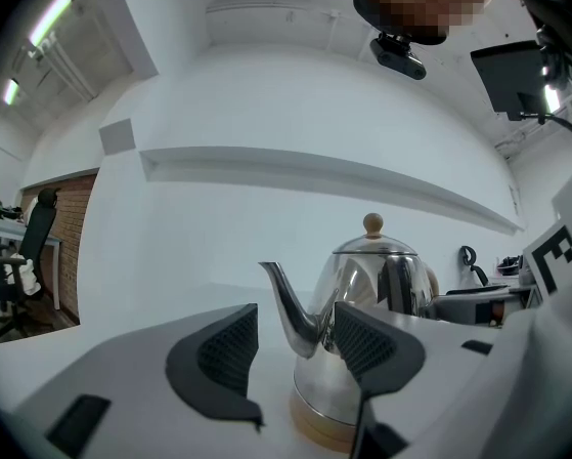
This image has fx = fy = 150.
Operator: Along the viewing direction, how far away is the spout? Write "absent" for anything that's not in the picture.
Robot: Somewhere near 12.3 centimeters.
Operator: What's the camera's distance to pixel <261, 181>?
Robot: 87.6 centimeters, roughly.
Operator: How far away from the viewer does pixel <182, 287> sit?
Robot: Its depth is about 76.6 centimeters.
